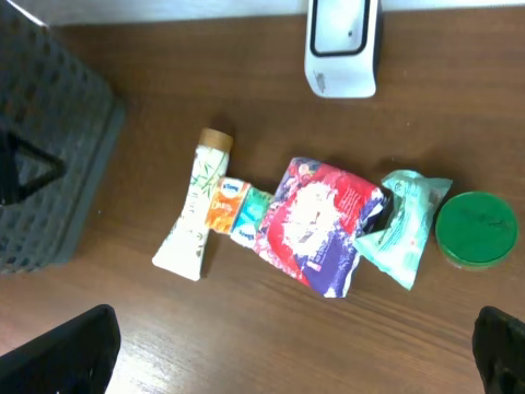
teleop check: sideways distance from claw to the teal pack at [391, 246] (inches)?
4 in to the right
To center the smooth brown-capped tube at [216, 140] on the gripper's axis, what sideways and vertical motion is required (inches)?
4 in to the left, 3 in down
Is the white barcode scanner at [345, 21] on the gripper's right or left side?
right
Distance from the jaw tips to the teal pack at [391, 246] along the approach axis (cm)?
25 cm
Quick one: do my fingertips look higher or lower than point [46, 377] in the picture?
higher
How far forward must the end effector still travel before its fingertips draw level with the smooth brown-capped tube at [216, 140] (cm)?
42 cm
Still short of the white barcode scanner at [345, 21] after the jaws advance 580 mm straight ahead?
no
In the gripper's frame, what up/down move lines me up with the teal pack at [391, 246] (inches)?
5 in down
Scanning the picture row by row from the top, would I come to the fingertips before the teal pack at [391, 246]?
no
